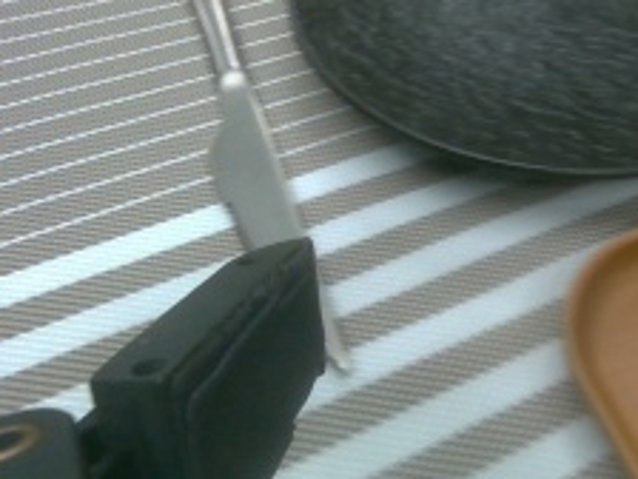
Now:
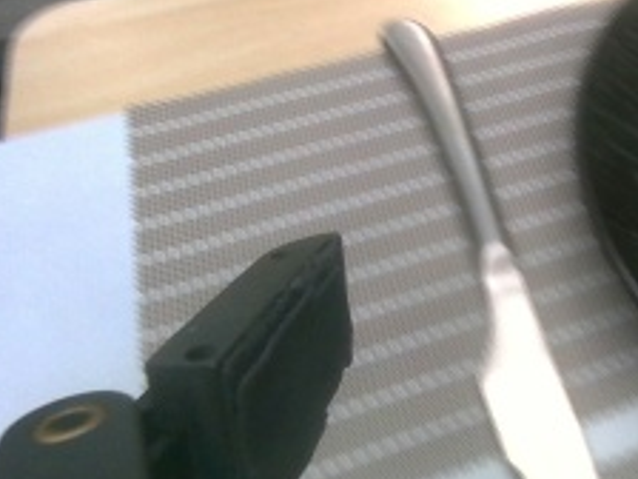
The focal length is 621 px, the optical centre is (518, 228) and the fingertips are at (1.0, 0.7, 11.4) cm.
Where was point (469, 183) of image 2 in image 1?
[217, 37]
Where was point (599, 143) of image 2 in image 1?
out of view
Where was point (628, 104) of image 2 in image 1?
out of view
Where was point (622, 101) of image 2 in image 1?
out of view
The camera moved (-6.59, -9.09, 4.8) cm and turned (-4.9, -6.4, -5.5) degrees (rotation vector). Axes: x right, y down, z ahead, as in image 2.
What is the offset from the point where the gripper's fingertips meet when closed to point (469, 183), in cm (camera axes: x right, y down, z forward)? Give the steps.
Same point in image 1: (217, 37)
Lens distortion: small
With the camera's turn undone = (217, 37) rotated by (4.9, 6.4, 5.5) degrees = (312, -37)
Parallax in y = -37 - 183 = -220 px
Pixels from centre = -37 - 228 = -265 px
Depth = (focal length * move down - pixels from centre * move ahead) / parallax = (621 * (-9.09) - (-265) * 4.8) / (-220) = (-5644.89 - (-1272)) / (-220) = -4372.89 / (-220) = 19.9 cm
Right of the camera = (x - centre x) * depth / focal length = (469 - 518) * 19.9 / 621 = -1.6 cm
Down from the camera = (y - centre y) * depth / focal length = (183 - 228) * 19.9 / 621 = -1.4 cm
Offset = (right, down, depth) - fingertips = (-1.6, -1.4, 19.9) - (1.0, 0.7, 11.4) = (-2.6, -2.1, 8.5) cm
Would the fingertips close on that exact spot? no
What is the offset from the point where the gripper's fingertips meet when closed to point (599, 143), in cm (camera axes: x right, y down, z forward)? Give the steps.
Same point in image 1: out of view, so can't triangulate
Estimated depth: about 18.1 cm
Right of the camera = (x - centre x) * depth / focal length = (599 - 518) * 18.1 / 621 = 2.4 cm
Down from the camera = (y - centre y) * depth / focal length = (143 - 228) * 18.1 / 621 = -2.5 cm
Offset = (right, down, depth) - fingertips = (2.4, -2.5, 18.1) - (1.0, 0.7, 11.4) = (1.4, -3.2, 6.7) cm
Would the fingertips close on that exact spot? no
